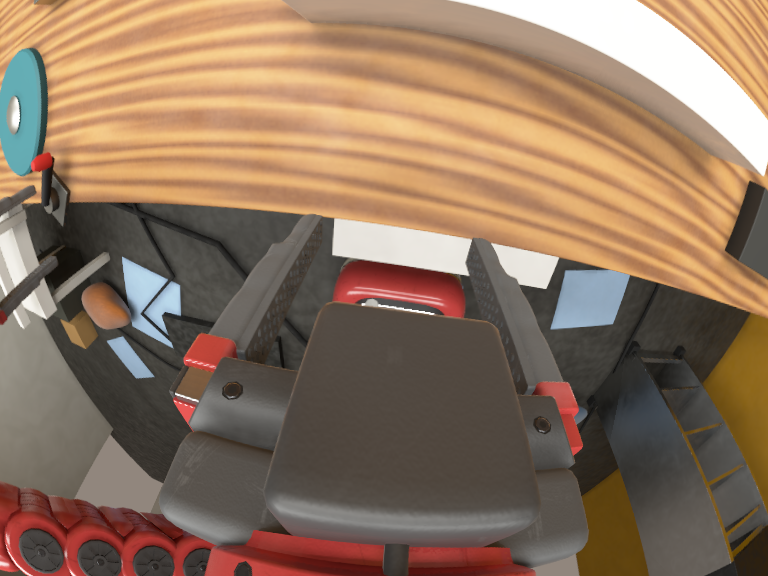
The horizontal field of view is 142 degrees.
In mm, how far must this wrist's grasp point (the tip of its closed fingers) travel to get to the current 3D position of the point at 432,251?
405

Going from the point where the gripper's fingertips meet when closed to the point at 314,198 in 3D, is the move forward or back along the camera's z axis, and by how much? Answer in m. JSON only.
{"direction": "forward", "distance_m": 0.077}

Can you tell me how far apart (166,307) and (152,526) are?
58.52 inches

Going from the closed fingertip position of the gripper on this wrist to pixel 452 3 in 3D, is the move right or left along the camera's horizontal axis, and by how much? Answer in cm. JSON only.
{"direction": "right", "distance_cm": 2.8}

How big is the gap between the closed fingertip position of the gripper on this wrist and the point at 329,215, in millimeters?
105

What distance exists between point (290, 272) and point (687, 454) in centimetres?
158.6

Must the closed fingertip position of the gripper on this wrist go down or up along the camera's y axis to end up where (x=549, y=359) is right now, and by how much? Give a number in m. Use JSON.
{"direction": "down", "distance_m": 0.050}

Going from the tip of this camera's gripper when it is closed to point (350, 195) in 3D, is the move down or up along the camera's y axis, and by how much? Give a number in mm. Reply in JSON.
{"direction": "up", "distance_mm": 48}

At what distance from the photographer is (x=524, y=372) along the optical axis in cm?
8.5

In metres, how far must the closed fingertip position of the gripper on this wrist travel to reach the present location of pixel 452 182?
0.096

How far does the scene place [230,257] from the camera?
114.9 centimetres

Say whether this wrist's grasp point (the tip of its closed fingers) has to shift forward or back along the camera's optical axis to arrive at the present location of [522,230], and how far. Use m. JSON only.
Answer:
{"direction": "forward", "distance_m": 0.078}

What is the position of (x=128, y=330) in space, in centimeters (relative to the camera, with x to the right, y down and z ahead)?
(-165.4, 27.5, 152.0)

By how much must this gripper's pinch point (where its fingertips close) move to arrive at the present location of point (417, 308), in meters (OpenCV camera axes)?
(0.095, 0.089, 0.773)

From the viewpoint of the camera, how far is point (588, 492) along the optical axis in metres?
2.451

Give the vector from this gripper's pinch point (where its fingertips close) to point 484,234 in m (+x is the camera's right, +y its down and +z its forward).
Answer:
(0.078, -0.018, 0.083)

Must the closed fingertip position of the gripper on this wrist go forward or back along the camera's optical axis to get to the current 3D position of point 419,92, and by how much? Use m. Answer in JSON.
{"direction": "forward", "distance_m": 0.027}

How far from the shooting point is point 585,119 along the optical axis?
0.186 metres

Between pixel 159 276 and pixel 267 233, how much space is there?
69.4 cm

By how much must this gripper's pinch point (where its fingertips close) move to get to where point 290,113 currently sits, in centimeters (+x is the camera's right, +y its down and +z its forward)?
(-7.9, -10.8, 4.0)
